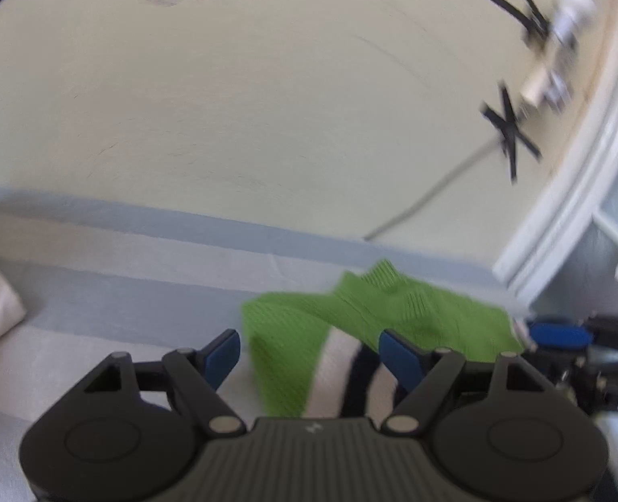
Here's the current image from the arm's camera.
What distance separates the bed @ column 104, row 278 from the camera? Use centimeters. I'd say 17.9 centimeters.
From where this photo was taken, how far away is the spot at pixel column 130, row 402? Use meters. I'd estimate 0.059 meters.
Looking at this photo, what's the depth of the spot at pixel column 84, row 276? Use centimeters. I'd say 17.2 centimeters.
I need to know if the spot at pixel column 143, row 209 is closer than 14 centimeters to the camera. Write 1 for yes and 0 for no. 0
